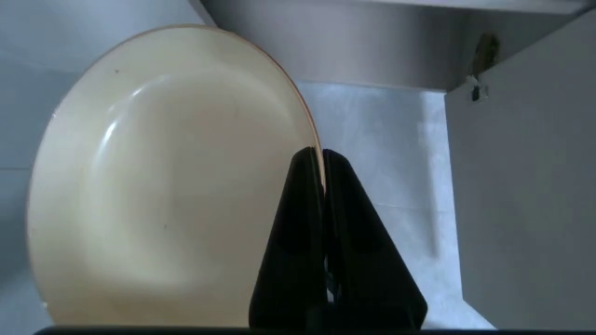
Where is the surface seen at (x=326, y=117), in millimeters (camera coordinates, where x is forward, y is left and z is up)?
(724, -70, 117)

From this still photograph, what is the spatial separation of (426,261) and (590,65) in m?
0.54

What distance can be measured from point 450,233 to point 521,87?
1.411ft

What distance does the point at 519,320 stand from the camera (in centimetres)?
40.1

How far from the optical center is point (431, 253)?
718mm

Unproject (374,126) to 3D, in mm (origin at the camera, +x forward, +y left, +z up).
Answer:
(719, -184, 97)

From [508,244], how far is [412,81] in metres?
0.38

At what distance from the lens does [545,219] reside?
1.137ft

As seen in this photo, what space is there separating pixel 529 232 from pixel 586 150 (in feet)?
0.42

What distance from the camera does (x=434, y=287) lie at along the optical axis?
2.377 ft

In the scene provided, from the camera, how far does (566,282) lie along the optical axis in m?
0.32

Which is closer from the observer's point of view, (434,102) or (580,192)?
(580,192)

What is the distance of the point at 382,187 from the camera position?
2.369 feet

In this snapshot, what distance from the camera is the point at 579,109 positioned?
299 millimetres

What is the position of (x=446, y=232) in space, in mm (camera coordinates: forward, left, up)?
(717, -354, -155)

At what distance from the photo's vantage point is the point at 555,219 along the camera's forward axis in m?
0.33

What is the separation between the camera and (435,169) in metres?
0.71

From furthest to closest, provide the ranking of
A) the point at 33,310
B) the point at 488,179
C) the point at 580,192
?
the point at 33,310 → the point at 488,179 → the point at 580,192

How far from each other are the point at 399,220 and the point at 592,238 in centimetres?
44.0

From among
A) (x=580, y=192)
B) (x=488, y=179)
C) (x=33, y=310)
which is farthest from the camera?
(x=33, y=310)

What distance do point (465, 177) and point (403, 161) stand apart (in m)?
0.19

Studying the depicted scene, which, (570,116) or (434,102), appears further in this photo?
(434,102)

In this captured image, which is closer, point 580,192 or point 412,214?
point 580,192
